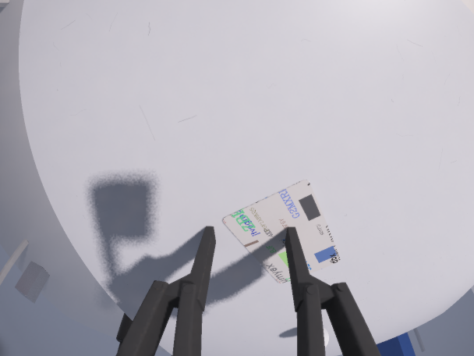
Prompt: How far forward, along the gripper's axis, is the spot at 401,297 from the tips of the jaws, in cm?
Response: 0.7 cm

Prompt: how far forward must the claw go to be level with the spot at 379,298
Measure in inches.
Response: 0.2 in

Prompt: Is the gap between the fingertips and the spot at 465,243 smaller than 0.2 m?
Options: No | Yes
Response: No

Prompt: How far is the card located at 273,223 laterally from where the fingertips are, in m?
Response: 0.013 m to the right

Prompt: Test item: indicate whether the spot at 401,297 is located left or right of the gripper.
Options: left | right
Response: right

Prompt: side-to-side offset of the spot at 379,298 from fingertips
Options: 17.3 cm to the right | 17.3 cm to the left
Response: 17.3 cm to the right

